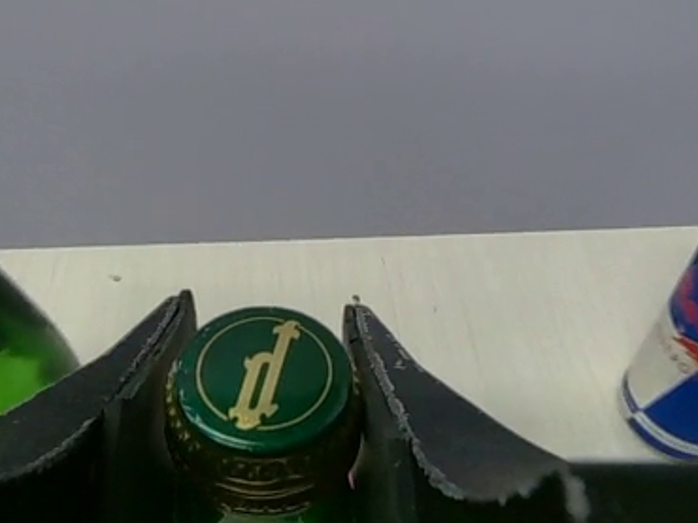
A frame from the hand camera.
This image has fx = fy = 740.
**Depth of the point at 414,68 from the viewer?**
0.451 m.

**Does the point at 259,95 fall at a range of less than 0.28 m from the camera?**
No.

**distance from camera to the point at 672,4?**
0.429 m.

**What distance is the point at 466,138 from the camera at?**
0.493 m.

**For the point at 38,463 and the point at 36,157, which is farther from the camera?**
The point at 36,157.

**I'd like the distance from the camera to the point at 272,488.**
0.104 m.

